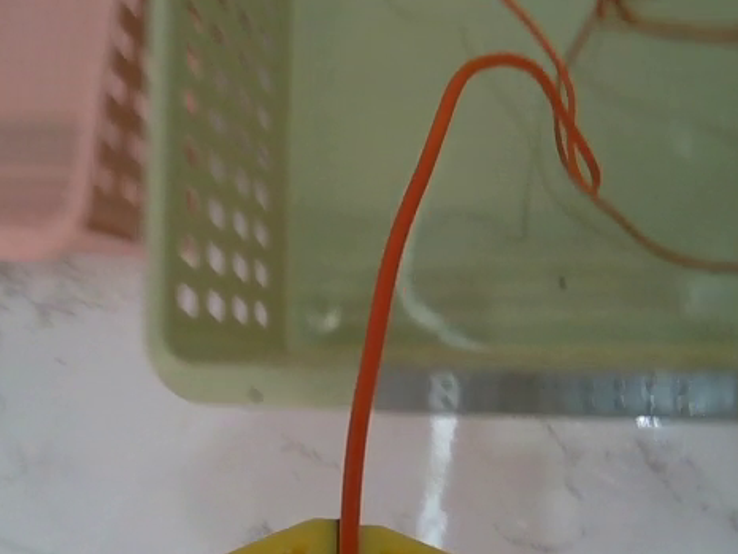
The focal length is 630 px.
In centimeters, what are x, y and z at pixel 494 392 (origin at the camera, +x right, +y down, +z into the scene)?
(2.9, 2.7, 14.5)

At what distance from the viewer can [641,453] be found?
8.27 inches

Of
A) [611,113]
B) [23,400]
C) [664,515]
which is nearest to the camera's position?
[664,515]

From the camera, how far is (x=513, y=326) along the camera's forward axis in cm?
22.4

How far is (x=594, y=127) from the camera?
8.93 inches

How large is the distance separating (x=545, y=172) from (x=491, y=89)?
0.123 ft

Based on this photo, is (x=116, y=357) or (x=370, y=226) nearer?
(x=370, y=226)

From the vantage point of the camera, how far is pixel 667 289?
214 millimetres

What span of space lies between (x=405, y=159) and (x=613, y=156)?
7.3 cm

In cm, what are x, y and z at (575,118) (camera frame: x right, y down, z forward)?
(7.3, -5.6, 22.9)

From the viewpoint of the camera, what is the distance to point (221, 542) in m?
0.241

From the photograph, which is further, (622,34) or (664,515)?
(622,34)

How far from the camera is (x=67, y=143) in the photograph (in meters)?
0.283

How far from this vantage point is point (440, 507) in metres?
0.223

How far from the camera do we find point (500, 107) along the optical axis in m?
0.236

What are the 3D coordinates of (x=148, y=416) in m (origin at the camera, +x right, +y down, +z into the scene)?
(-0.093, 0.059, 0.257)

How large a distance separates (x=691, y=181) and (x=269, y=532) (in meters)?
0.198

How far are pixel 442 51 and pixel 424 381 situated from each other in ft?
0.481

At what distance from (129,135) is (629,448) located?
0.640 ft

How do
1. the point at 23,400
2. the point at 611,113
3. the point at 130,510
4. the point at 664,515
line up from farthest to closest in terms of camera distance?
the point at 23,400
the point at 130,510
the point at 611,113
the point at 664,515

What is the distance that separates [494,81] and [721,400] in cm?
14.6

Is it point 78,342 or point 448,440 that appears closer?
point 448,440

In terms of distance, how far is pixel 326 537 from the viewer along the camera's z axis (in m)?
0.081
